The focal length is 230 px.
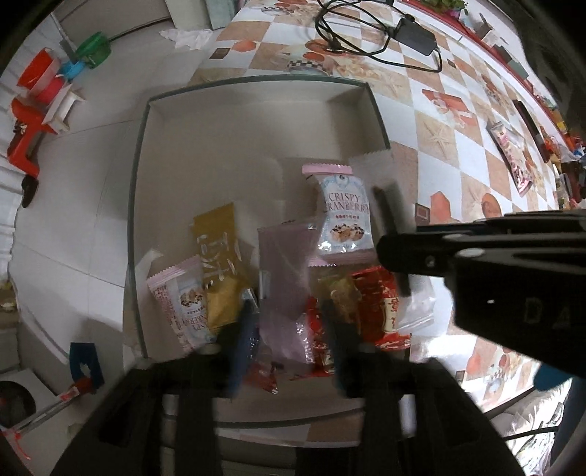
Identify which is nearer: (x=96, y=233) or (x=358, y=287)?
(x=358, y=287)

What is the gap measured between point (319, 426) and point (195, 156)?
29.2 centimetres

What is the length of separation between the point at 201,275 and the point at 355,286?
120 millimetres

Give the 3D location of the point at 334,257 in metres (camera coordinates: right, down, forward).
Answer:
(0.035, 0.008, 0.174)

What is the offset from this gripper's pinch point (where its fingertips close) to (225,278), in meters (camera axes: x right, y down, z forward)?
(-0.049, -0.011, 0.035)

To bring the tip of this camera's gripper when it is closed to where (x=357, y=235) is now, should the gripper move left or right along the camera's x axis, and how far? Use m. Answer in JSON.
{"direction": "right", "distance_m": 0.054}

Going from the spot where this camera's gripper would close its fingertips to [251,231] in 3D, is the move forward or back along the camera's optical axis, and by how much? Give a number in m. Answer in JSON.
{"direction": "forward", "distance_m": 0.051}

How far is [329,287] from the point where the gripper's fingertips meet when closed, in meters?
0.05

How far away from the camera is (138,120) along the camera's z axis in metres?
0.80

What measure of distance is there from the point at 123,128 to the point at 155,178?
108.8cm

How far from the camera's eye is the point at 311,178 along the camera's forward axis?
0.597ft

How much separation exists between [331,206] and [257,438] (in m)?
0.24

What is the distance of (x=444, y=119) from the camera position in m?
0.21

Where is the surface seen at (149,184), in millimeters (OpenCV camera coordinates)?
(-131, -59, 175)

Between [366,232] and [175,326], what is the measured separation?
179 millimetres

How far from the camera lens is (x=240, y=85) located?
0.553 ft

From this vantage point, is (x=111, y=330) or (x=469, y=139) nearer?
(x=469, y=139)

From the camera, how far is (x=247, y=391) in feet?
0.56

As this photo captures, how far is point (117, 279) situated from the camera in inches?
29.39

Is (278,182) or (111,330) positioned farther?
(111,330)

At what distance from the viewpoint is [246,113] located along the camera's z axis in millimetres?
189

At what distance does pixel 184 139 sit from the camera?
0.18 meters

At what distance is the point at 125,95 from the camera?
798 millimetres

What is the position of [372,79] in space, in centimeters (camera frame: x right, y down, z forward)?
(10.2, -20.6, 20.5)

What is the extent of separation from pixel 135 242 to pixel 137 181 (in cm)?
5.3
